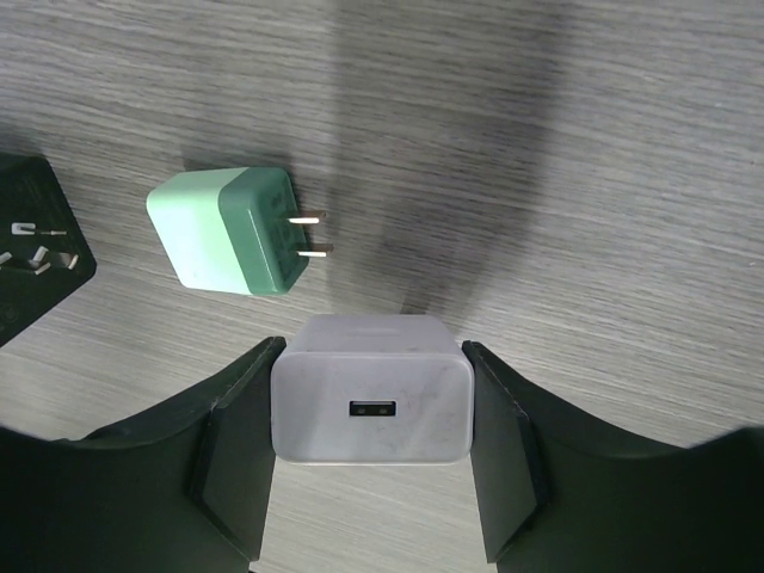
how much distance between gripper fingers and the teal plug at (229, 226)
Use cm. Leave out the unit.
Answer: 5.9
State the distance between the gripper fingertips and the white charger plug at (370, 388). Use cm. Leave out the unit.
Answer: 3.1
